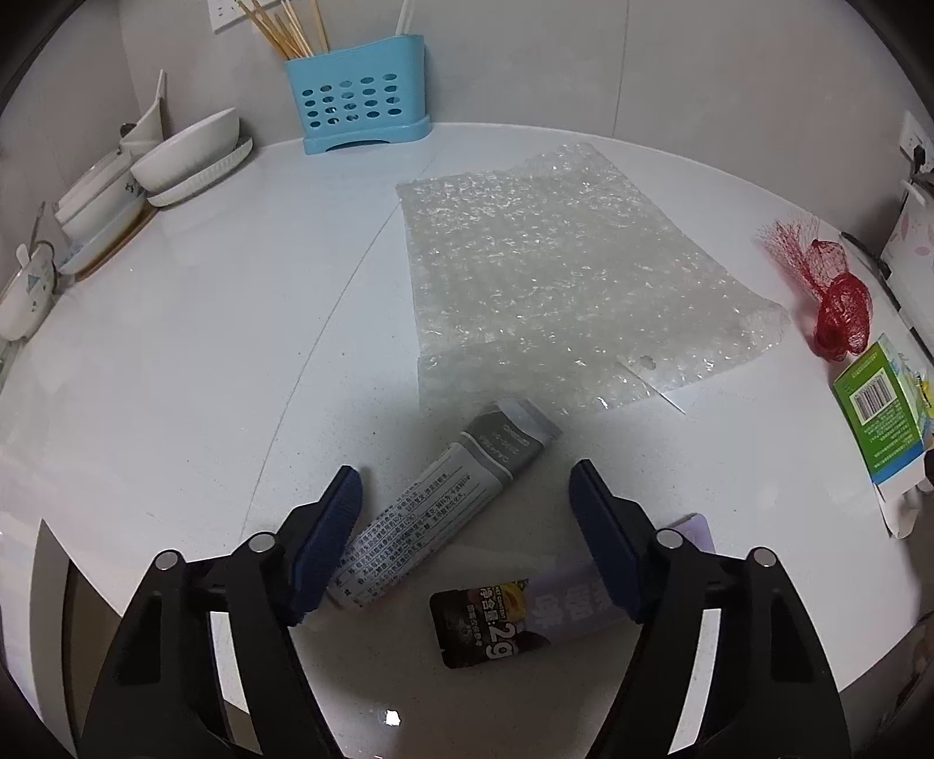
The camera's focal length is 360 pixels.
A grasp on the grey tube requires a jaw opening of about 22 mm.
Between the grey tube and the counter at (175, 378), the one that comes first in depth is the grey tube.
Measured from the camera, the blue plastic utensil holder is 286 mm away.
